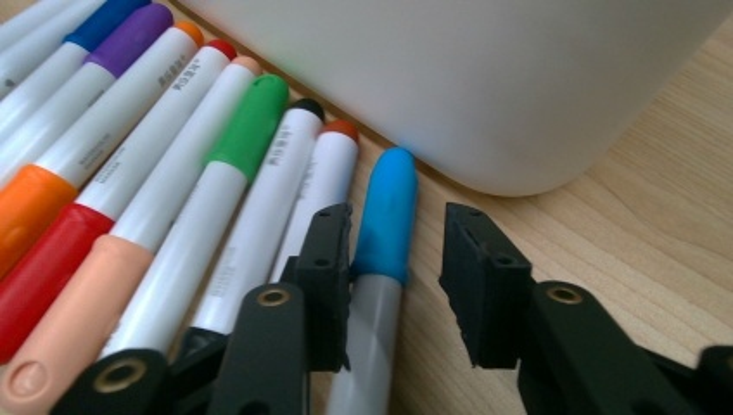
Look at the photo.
closest between pixel x=142, y=191 and the blue-capped marker located at x=386, y=215 ... The blue-capped marker located at x=386, y=215
3D dist pixel x=61, y=286 to the blue-capped marker located at x=386, y=215 ... 96 mm
farther of pixel x=299, y=229 and pixel x=521, y=289 ... Pixel x=299, y=229
